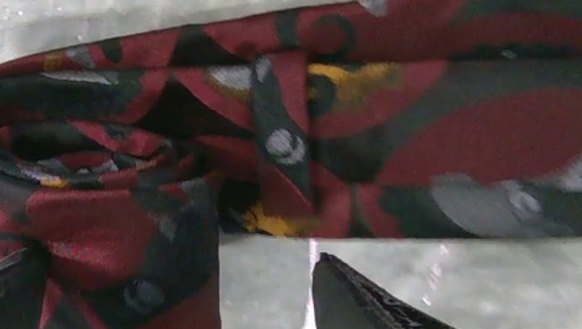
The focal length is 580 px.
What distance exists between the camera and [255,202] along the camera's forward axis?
0.16 meters

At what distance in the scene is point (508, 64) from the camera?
0.461 feet

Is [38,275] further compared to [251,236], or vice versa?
[251,236]

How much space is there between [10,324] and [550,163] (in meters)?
0.13

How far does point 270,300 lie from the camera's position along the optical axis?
7.47 inches

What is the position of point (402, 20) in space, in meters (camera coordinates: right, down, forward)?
(0.025, -0.033, 0.143)

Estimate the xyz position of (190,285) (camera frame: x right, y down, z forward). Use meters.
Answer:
(-0.024, 0.029, 0.136)

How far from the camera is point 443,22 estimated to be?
0.464 feet

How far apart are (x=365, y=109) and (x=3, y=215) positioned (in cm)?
9.0

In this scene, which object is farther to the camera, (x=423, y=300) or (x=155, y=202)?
(x=423, y=300)

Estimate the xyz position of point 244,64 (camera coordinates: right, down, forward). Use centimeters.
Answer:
(-1.2, -2.6, 15.0)

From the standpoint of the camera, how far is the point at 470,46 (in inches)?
5.63

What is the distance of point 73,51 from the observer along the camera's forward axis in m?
0.16

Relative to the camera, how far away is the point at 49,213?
12.4cm

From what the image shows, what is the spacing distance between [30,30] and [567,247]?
16.4cm

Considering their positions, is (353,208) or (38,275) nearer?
(38,275)

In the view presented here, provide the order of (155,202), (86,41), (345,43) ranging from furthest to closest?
1. (86,41)
2. (345,43)
3. (155,202)

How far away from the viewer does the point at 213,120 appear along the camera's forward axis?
0.502 ft

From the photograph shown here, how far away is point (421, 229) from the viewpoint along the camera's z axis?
0.534 ft

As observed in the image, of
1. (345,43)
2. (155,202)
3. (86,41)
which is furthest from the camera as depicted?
(86,41)

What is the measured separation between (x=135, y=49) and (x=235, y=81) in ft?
0.11

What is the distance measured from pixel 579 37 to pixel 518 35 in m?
0.01

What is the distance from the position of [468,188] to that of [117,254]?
87mm
